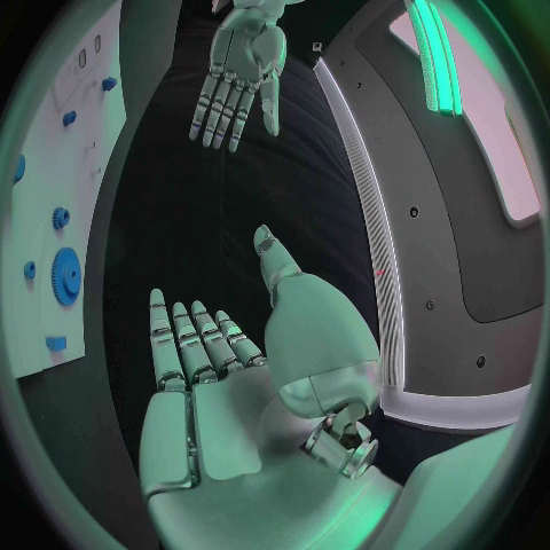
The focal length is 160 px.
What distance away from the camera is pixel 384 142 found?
1.019 meters

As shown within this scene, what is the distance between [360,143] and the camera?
4.007 ft

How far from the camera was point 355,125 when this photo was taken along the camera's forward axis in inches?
48.99

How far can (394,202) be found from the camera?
101.8 centimetres

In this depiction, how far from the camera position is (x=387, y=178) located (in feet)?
3.440

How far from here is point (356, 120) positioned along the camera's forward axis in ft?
4.052

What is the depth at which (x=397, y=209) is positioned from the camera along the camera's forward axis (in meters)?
1.006
